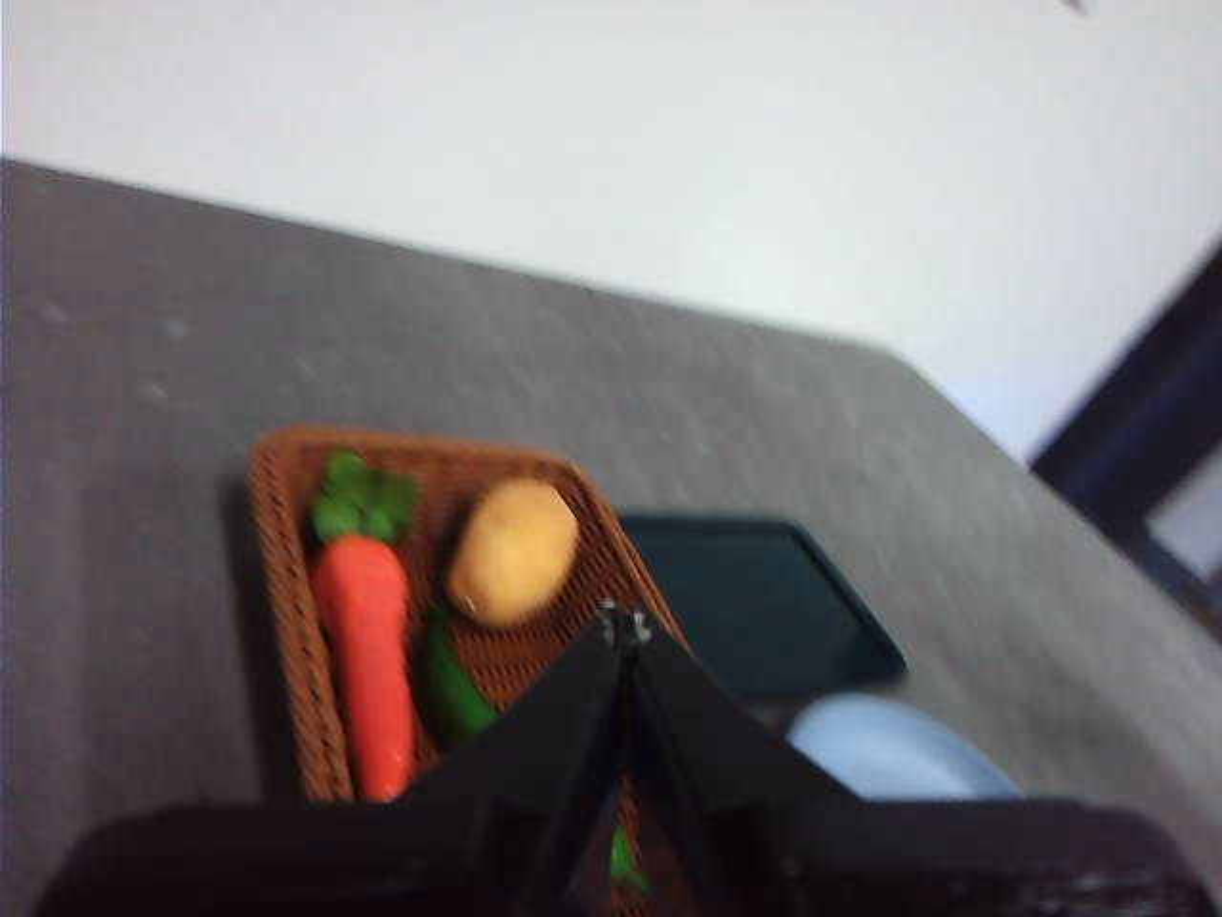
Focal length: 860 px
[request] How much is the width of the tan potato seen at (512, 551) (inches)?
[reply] I'd estimate 2.4 inches.
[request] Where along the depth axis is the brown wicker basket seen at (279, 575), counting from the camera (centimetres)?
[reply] The camera is 36.3 centimetres from the brown wicker basket seen at (279, 575).
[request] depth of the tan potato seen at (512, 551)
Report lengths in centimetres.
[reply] Maybe 43.1 centimetres.
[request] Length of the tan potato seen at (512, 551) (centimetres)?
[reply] close to 8.5 centimetres
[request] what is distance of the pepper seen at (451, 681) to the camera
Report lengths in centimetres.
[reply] It's roughly 39.1 centimetres from the lens.
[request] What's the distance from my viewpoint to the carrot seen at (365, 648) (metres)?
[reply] It's about 0.378 metres away.
